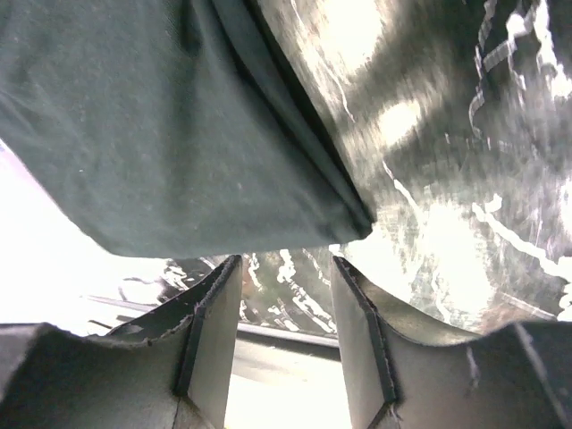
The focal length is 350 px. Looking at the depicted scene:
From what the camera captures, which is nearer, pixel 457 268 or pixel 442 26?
pixel 442 26

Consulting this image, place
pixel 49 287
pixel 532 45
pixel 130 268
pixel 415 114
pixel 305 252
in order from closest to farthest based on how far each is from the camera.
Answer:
1. pixel 532 45
2. pixel 415 114
3. pixel 305 252
4. pixel 130 268
5. pixel 49 287

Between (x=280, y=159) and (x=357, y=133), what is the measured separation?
1.61 inches

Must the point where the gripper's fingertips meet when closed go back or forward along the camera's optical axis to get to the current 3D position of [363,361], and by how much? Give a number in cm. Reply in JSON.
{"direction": "back", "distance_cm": 6.0}

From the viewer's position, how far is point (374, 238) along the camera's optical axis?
178 millimetres

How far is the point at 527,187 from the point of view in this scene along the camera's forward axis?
122 millimetres

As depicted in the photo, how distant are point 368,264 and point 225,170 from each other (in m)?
0.094

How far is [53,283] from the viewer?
29.29 inches

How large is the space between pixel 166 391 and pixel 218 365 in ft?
0.140

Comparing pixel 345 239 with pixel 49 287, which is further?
pixel 49 287

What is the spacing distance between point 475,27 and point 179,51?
0.113 m

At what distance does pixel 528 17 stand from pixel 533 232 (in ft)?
0.259

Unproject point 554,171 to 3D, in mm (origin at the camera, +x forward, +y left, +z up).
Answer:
(114, -88, 16)

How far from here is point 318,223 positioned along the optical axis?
0.186 meters

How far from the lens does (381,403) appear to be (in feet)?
0.235

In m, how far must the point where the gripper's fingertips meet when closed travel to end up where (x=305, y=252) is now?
0.068

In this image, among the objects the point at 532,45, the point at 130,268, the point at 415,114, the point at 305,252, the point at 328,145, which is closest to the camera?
the point at 532,45

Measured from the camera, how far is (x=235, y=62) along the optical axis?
0.453 feet

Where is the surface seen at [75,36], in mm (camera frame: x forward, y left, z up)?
(169, 105, 89)

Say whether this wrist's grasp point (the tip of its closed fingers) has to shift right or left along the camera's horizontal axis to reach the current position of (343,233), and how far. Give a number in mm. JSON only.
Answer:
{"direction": "right", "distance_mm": 30}

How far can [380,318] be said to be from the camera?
0.268 ft

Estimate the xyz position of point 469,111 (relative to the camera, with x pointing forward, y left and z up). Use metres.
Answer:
(0.114, -0.059, 0.035)

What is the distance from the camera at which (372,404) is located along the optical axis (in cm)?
8.0

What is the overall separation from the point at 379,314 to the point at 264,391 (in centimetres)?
50.0

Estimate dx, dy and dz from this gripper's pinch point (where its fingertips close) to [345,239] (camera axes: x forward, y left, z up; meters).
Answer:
(0.035, -0.031, 0.008)

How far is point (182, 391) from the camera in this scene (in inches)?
2.69

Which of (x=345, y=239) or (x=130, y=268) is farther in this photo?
(x=130, y=268)
